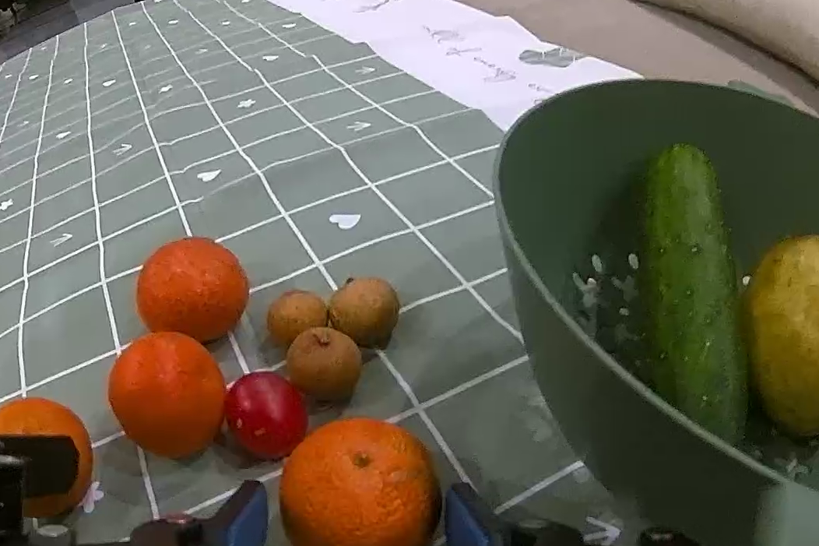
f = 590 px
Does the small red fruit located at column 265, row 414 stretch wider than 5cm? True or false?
False.

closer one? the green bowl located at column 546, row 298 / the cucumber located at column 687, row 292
The green bowl.

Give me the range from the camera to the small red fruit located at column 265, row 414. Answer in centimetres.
18.3cm.

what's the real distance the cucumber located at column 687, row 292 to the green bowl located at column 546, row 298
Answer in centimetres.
7.7cm.

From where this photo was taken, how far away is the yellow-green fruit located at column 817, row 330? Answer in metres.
0.138m.

